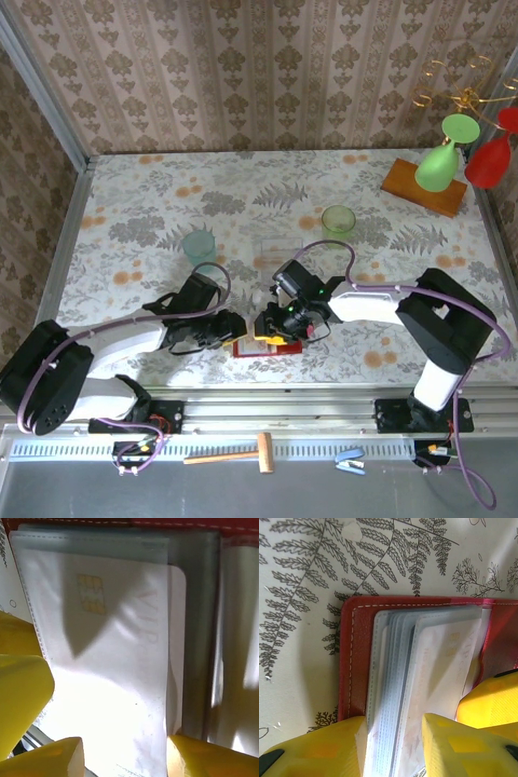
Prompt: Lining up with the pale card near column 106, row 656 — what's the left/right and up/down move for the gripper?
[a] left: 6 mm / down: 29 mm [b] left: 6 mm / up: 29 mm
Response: [b] left: 6 mm / up: 29 mm

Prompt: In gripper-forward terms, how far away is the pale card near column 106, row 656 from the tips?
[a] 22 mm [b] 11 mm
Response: [b] 11 mm

